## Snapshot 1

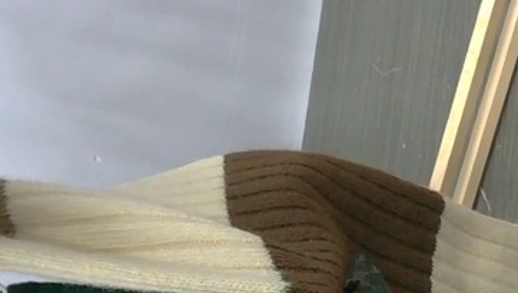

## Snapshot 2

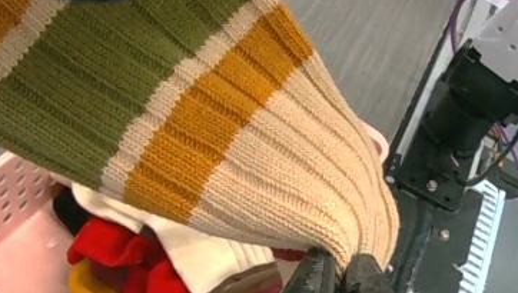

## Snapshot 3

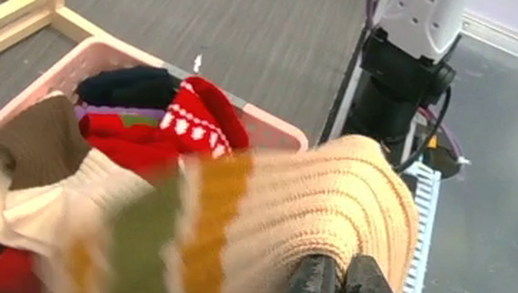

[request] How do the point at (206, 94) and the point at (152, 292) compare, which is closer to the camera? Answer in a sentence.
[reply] Of the point at (206, 94) and the point at (152, 292), the one in front from the camera's view is the point at (152, 292).
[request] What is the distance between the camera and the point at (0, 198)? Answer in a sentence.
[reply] In camera coordinates, the point at (0, 198) has a depth of 45.7 centimetres.
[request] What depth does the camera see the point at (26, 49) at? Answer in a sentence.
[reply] From the lens, the point at (26, 49) is about 64.6 centimetres away.
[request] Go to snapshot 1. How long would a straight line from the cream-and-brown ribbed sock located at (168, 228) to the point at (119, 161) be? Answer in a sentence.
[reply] The cream-and-brown ribbed sock located at (168, 228) and the point at (119, 161) are 61.0 centimetres apart.
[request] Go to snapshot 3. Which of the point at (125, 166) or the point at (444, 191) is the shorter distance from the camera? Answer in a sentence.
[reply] In the comparison between the point at (125, 166) and the point at (444, 191), the closer to the camera is the point at (125, 166).
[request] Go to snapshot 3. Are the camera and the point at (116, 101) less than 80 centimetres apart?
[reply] Yes
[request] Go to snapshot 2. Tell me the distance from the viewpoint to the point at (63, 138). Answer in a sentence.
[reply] The distance between the lens and the point at (63, 138) is 13.6 centimetres.
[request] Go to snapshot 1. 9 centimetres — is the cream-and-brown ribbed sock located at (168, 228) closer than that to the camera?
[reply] No
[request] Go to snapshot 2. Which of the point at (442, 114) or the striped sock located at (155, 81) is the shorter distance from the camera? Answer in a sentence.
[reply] Comparing the point at (442, 114) and the striped sock located at (155, 81), the smaller distance from the camera belongs to the striped sock located at (155, 81).
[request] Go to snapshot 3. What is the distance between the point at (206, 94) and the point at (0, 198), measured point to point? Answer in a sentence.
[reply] A string stretched from the point at (206, 94) to the point at (0, 198) would measure 17.4 centimetres.
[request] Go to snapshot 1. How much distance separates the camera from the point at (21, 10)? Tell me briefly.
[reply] The point at (21, 10) sits 69.1 centimetres from the camera.
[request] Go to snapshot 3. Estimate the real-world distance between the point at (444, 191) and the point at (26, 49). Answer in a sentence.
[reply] A straight line from the point at (444, 191) to the point at (26, 49) would be 44.5 centimetres long.
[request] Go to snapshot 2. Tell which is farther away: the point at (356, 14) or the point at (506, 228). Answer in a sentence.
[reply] Depth comparison of the point at (356, 14) and the point at (506, 228): the farther is the point at (356, 14).
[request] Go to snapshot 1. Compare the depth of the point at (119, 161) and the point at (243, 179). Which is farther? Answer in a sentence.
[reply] Of the point at (119, 161) and the point at (243, 179), the one with the larger depth is the point at (119, 161).
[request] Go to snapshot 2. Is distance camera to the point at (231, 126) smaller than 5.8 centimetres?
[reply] No
